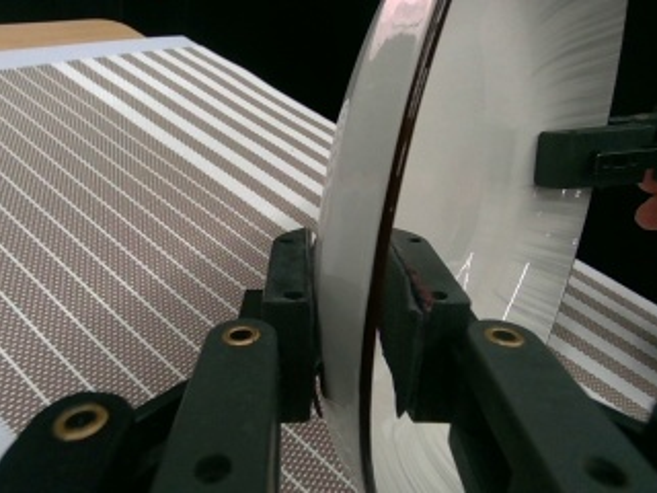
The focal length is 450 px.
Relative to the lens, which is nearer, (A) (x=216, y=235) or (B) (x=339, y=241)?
(B) (x=339, y=241)

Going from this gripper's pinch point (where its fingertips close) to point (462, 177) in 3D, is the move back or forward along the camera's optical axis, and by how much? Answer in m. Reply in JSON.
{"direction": "forward", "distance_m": 0.071}

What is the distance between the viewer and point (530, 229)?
0.21m

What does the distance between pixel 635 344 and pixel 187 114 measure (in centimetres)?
31.7

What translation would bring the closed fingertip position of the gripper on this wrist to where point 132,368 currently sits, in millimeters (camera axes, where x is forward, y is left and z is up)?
(47, 76, -38)

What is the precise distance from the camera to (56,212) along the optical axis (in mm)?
205

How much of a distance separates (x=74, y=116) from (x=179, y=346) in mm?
181

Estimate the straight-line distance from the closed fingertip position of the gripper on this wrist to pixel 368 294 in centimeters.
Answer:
4.5

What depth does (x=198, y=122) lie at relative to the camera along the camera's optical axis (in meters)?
0.30

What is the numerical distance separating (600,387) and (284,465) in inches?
6.71

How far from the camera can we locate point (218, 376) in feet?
0.20

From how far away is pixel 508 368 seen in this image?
6.5 centimetres

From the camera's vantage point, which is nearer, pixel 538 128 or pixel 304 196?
pixel 538 128

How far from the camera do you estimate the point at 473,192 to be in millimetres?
194

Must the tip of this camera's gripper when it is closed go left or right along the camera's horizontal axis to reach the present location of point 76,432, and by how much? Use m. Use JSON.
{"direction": "left", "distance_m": 0.034}

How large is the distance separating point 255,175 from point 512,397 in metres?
0.24

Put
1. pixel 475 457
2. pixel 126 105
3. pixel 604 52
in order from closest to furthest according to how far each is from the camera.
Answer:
pixel 475 457 → pixel 604 52 → pixel 126 105

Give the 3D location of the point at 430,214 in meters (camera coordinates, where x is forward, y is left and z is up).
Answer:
(0.175, -0.039, 0.012)

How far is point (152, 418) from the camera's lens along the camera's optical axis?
62 millimetres

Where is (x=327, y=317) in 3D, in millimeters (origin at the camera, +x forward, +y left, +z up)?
(78, 0, -12)

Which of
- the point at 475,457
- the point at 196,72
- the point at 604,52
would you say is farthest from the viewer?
the point at 196,72

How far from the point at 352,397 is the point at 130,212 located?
18.3 centimetres

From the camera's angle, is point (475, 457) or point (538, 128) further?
point (538, 128)

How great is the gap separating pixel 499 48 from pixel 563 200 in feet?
0.28

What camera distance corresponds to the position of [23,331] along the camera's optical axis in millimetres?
158

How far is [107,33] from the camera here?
16.29 inches

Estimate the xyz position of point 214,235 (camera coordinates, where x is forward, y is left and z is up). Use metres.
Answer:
(0.226, 0.059, 0.006)
